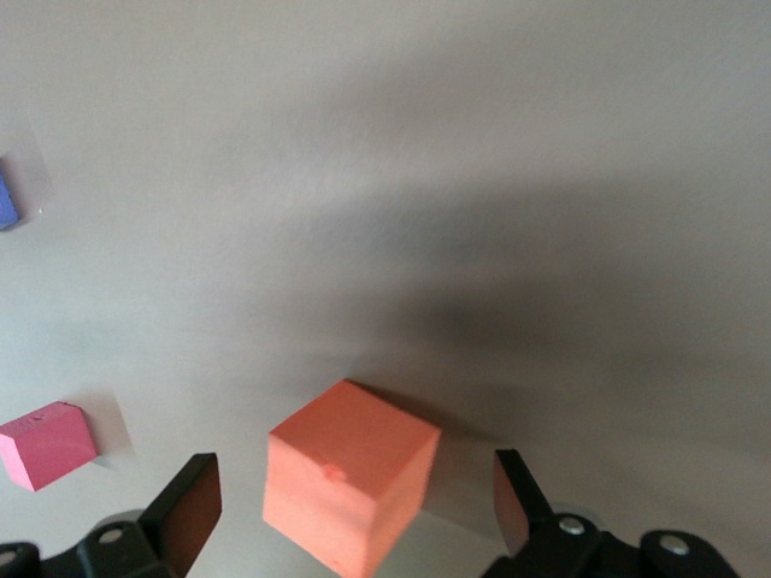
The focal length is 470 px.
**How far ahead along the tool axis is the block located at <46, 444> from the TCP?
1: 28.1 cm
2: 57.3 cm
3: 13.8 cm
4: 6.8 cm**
1

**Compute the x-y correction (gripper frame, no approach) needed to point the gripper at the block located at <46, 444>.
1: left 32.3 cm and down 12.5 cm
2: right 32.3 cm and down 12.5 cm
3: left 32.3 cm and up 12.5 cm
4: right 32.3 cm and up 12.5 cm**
1

